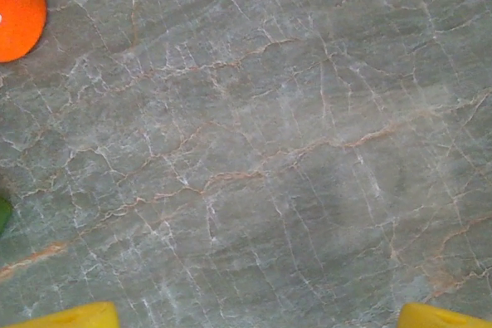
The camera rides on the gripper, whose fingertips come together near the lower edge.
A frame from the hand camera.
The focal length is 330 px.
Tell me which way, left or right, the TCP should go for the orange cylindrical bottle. left
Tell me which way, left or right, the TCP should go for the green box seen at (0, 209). left
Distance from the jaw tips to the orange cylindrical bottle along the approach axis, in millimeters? 107
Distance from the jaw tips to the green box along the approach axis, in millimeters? 81
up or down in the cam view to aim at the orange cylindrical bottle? up
